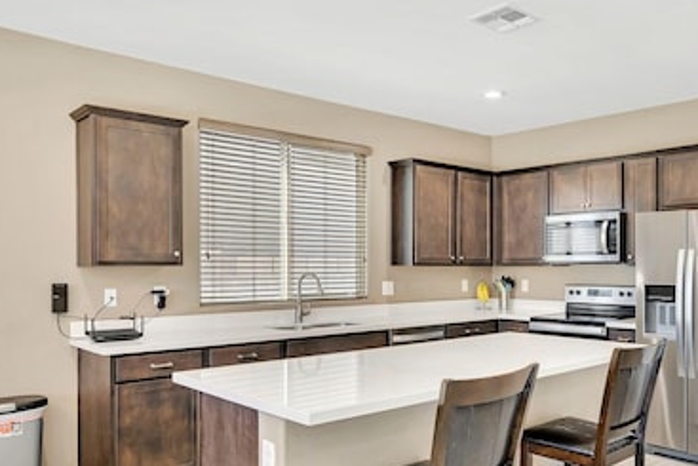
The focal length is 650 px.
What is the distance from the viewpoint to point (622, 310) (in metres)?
5.36

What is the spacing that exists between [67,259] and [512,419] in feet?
10.3

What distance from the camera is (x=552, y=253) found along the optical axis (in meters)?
5.84

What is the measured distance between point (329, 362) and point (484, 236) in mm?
3813

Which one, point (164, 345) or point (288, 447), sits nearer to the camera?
point (288, 447)

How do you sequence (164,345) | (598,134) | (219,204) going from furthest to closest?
(598,134) → (219,204) → (164,345)

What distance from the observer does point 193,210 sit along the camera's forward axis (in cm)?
482

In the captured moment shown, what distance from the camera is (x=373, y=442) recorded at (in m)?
2.36

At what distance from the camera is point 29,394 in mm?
4039

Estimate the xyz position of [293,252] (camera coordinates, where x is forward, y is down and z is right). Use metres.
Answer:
(5.32, 0.16, -0.42)

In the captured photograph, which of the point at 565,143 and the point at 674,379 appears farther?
the point at 565,143

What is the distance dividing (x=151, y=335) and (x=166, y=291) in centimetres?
32

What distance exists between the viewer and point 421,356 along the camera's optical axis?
3.00 m

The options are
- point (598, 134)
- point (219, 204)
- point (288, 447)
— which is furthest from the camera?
point (598, 134)

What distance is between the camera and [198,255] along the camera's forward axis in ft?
15.8

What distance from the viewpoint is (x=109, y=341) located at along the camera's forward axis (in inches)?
162

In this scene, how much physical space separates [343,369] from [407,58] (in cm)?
250

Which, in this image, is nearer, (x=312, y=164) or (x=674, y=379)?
(x=674, y=379)

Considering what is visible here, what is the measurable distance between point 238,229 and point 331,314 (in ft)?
3.47

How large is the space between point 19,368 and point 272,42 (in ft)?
8.04

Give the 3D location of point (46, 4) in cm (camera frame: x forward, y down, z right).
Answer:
(378, -117, -155)

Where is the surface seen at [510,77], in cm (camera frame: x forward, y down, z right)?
(476, -114, 120)

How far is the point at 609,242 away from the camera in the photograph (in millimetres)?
5326
